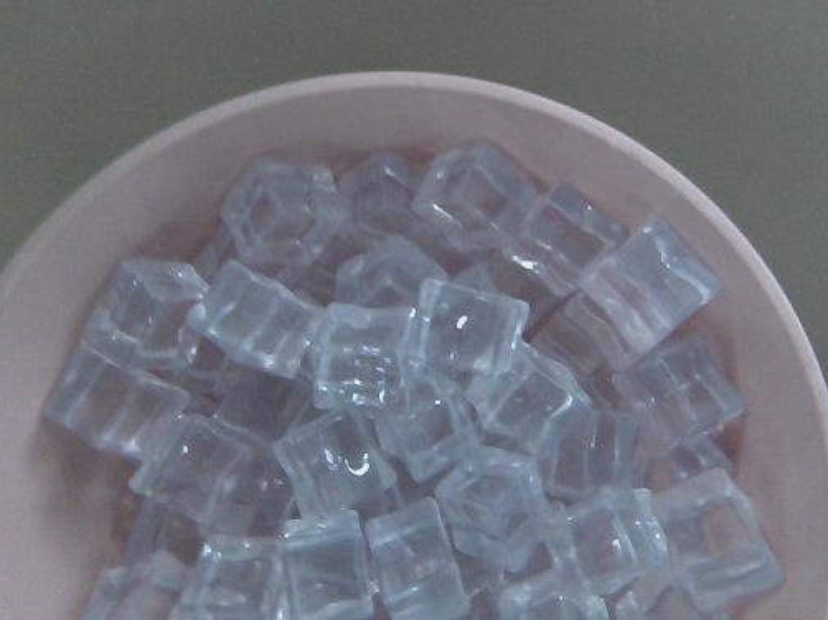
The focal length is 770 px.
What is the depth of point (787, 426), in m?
0.202
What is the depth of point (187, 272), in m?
0.210
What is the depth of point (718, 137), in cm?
27.9
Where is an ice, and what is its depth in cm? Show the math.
Position in the image: (429, 586)
Edges: (379, 577), (453, 554)
Apparent span = √((453 - 379)² + (577 - 554)²) = 77 px
Physical span ≈ 2.0 cm
Depth = focal length · physical span / apparent span = 770 · 2.0 / 77 = 20.0 cm
